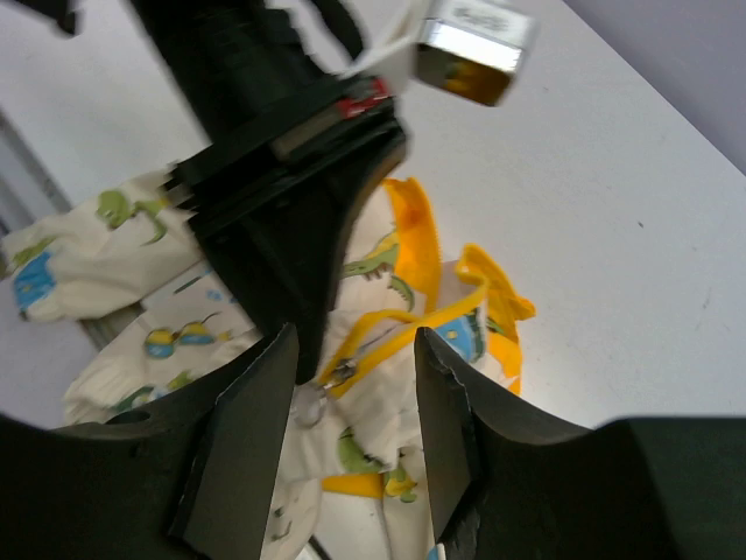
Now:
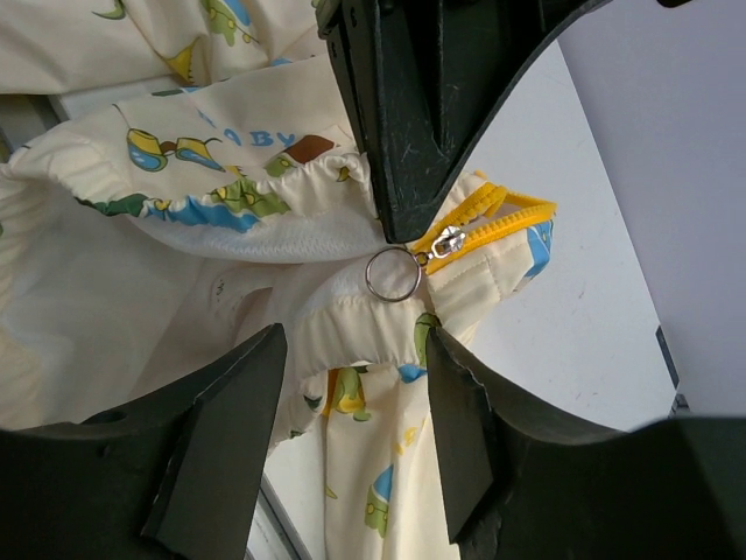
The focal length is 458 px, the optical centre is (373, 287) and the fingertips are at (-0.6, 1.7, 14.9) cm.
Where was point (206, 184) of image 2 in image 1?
[196, 361]
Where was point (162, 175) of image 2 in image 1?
[172, 359]
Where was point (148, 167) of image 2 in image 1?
[164, 355]
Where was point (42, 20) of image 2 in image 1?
[113, 264]
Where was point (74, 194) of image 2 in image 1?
[98, 404]
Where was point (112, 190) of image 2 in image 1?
[126, 390]
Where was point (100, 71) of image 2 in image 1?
[158, 277]
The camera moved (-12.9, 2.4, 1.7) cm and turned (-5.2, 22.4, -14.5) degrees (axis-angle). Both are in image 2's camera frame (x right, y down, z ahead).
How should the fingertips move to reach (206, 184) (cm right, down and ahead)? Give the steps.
In image 1: (196, 361)
Lens distortion: small
Corrected for the turn = (196, 361) rotated by (5.2, -22.4, 14.5) degrees = (-70, 247)
Disparity in x = -70 − 206 = -276 px
Pixels from centre = -70 − 373 = -443 px
Depth = (focal length × move right − pixels from centre × move ahead) / disparity = (458 × (-12.9) − (-443) × 1.7) / (-276) = (-5908.2 − (-753.1)) / (-276) = -5155.1 / (-276) = 18.7 cm
Right of the camera = (x − centre x) × depth / focal length = (206 − 373) × 18.7 / 458 = -6.8 cm
Down from the camera = (y − centre y) × depth / focal length = (184 − 287) × 18.7 / 458 = -4.2 cm
Offset = (right, down, depth) − fingertips = (-6.8, -4.2, 18.7) − (-0.6, 1.7, 14.9) = (-6.2, -5.9, 3.8) cm
Between the fingers? no
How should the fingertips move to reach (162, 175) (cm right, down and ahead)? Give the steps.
In image 1: (172, 359)
Lens distortion: small
Corrected for the turn = (172, 359) rotated by (5.2, -22.4, 14.5) degrees = (-110, 236)
Disparity in x = -110 − 162 = -272 px
Pixels from centre = -110 − 373 = -483 px
Depth = (focal length × move right − pixels from centre × move ahead) / disparity = (458 × (-12.9) − (-483) × 1.7) / (-272) = (-5908.2 − (-821.1)) / (-272) = -5087.1 / (-272) = 18.7 cm
Right of the camera = (x − centre x) × depth / focal length = (162 − 373) × 18.7 / 458 = -8.6 cm
Down from the camera = (y − centre y) × depth / focal length = (175 − 287) × 18.7 / 458 = -4.6 cm
Offset = (right, down, depth) − fingertips = (-8.6, -4.6, 18.7) − (-0.6, 1.7, 14.9) = (-8.0, -6.3, 3.8) cm
Between the fingers? no
